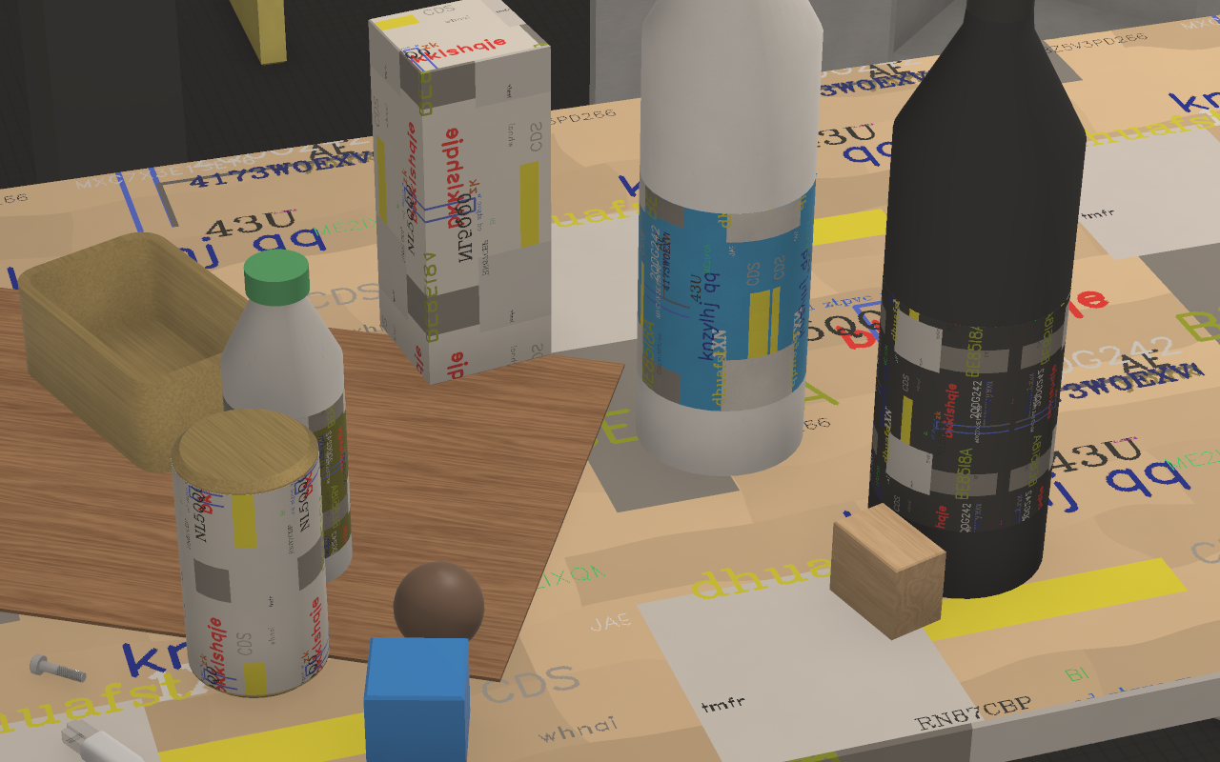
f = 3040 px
the can located at (251, 551) depth from viewpoint	1.35 m
the block located at (887, 571) camera depth	1.43 m
the bolt located at (45, 666) z distance from camera	1.41 m
line length the box located at (462, 186) to the block located at (887, 571)	0.31 m
the surface at (883, 500) z-depth	1.47 m
farther from lens, the surface at (465, 294) or the surface at (299, 427)	the surface at (465, 294)
